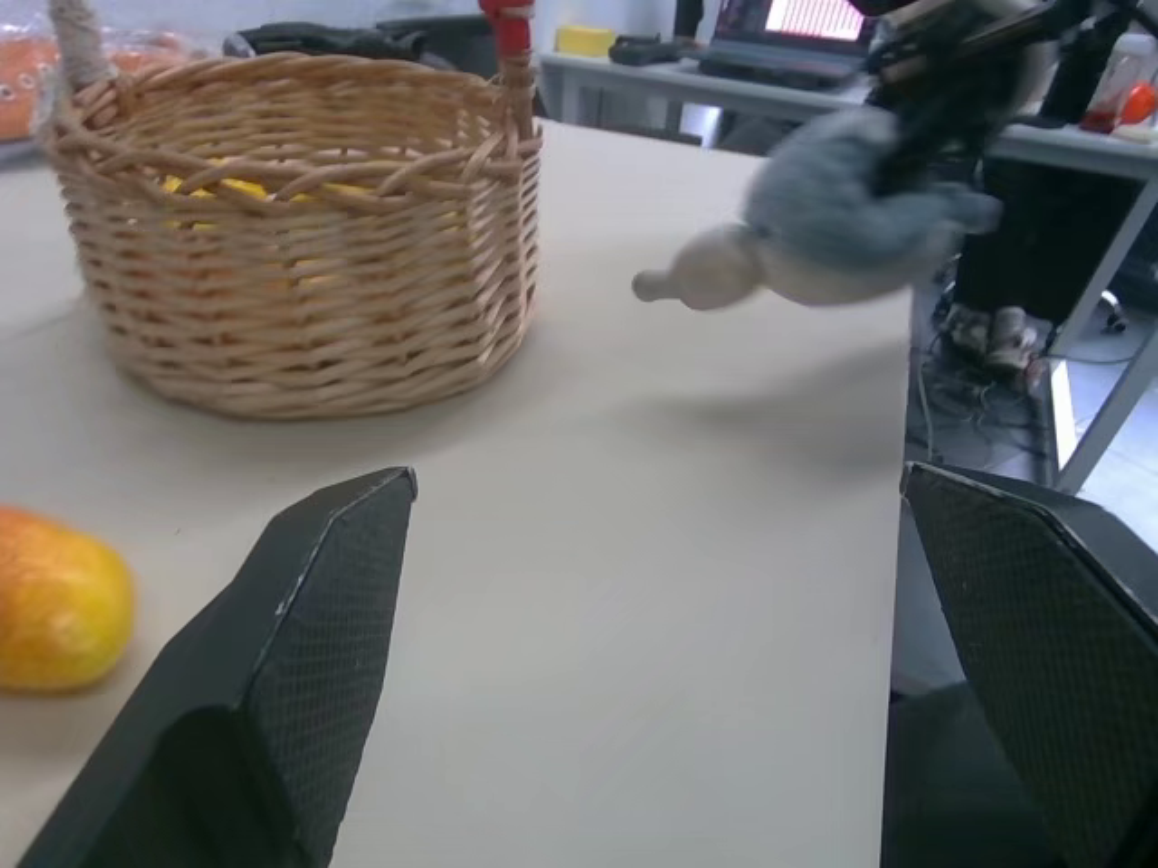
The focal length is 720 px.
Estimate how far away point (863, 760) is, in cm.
19.2
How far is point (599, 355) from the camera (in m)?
0.359
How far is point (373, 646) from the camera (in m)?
0.082
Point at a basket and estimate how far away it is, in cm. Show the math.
Pixel: (308, 230)
Edges: (67, 209), (536, 209)
Span in pixels = 536 - 67 = 469 px
Real span ≈ 17.6 cm
Depth = focal length × real span / span in pixels = 720 × 17.6 / 469 = 27.0 cm
